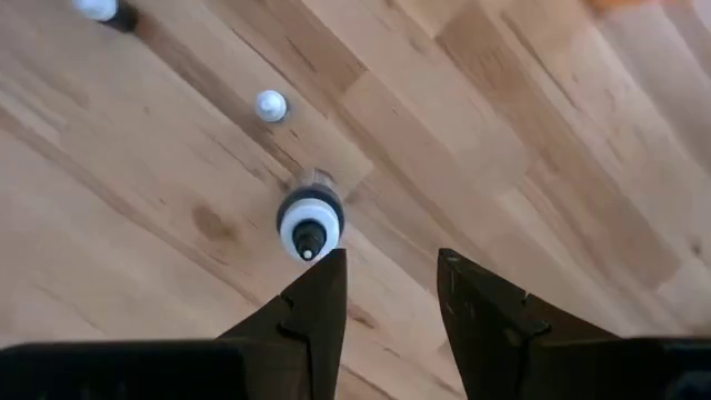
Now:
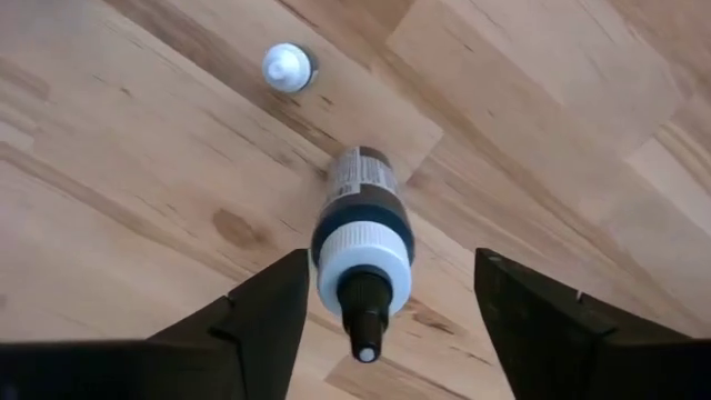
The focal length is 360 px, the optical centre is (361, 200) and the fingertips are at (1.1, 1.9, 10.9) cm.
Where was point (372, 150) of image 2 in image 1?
[322, 172]
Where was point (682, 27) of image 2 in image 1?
[525, 116]
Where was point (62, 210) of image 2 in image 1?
[69, 194]
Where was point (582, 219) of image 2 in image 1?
[470, 240]
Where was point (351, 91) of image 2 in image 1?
[312, 129]
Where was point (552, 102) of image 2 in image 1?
[449, 155]
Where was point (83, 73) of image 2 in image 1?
[118, 92]
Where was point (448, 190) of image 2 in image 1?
[376, 210]
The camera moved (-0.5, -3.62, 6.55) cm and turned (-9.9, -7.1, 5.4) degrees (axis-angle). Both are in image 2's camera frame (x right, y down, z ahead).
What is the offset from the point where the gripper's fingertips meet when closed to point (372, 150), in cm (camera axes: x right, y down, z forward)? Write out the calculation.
Same point in image 1: (322, 172)
Lens distortion: small
Corrected for the turn = (322, 172) rotated by (9.9, 7.1, -5.4) degrees = (361, 110)
Disparity in y = 110 - 150 = -40 px
Pixels from centre = 110 - 200 = -90 px
Depth = (focal length * move down - pixels from centre * move ahead) / disparity = (360 * (-3.62) - (-90) * 6.55) / (-40) = (-1303.2 - (-589.5)) / (-40) = -713.7 / (-40) = 17.8 cm
Right of the camera = (x - centre x) * depth / focal length = (372 - 361) * 17.8 / 360 = 0.5 cm
Down from the camera = (y - centre y) * depth / focal length = (150 - 200) * 17.8 / 360 = -2.5 cm
From the fingertips = (right, down, depth) - fingertips = (0.5, -2.5, 17.8) - (1.1, 1.9, 10.9) = (-0.6, -4.4, 6.9) cm
Between the fingers? no
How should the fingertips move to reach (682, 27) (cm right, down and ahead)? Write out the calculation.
Same point in image 1: (525, 116)
Lens distortion: small
Corrected for the turn = (525, 116) rotated by (9.9, 7.1, -5.4) degrees = (582, 18)
Disparity in x = 582 - 682 = -100 px
Pixels from centre = 582 - 361 = 221 px
Depth = (focal length * move right - pixels from centre * move ahead) / disparity = (360 * (-0.5) - 221 * 6.55) / (-100) = (-180 - 1447.55) / (-100) = -1627.55 / (-100) = 16.3 cm
Right of the camera ≈ 14.7 cm
Down from the camera ≈ -7.9 cm
From the fingertips = (right, down, depth) - fingertips = (14.7, -7.9, 16.3) - (1.1, 1.9, 10.9) = (13.6, -9.8, 5.4) cm
Between the fingers? no
